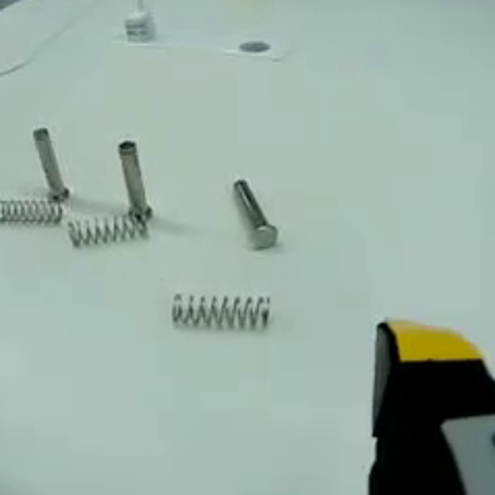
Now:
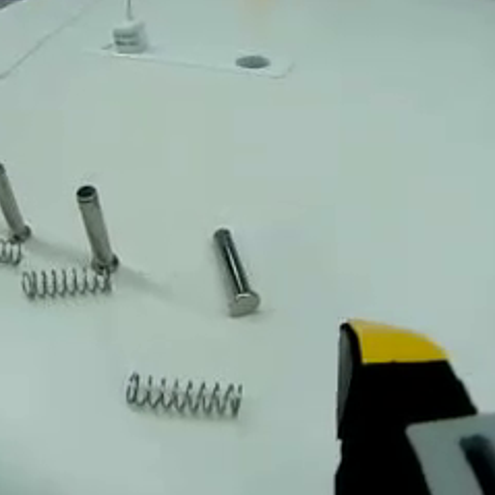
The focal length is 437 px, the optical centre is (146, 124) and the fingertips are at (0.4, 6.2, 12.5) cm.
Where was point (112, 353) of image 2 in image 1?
[151, 286]
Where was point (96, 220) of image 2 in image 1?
[134, 173]
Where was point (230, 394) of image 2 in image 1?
[261, 306]
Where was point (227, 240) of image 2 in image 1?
[244, 189]
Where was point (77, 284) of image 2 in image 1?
[118, 230]
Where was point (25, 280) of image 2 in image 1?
[71, 229]
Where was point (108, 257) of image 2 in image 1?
[144, 207]
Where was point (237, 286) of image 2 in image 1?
[257, 225]
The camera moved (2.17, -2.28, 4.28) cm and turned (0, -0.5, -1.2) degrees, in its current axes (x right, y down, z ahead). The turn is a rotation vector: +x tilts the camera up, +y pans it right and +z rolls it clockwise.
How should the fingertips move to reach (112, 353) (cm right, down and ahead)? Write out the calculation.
Match in image 1: (151, 286)
Lens distortion: too large to triangulate
Depth ≈ 20.0 cm
Right of the camera ≈ -1.7 cm
Down from the camera ≈ 11.6 cm
Offset = (right, down, depth) − fingertips = (-1.7, 11.6, 20.0) − (0.4, 6.2, 12.5) = (-2.1, 5.4, 7.5) cm
If I closed now, would that point be between the fingertips? no
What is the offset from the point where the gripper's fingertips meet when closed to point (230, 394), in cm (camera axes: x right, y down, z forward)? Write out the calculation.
Match in image 1: (261, 306)
Lens distortion: too large to triangulate
Depth ≈ 16.2 cm
Right of the camera ≈ 3.7 cm
Down from the camera ≈ 11.8 cm
Offset = (right, down, depth) − fingertips = (3.7, 11.8, 16.2) − (0.4, 6.2, 12.5) = (3.3, 5.6, 3.7) cm
If I closed now, would that point be between the fingertips? no
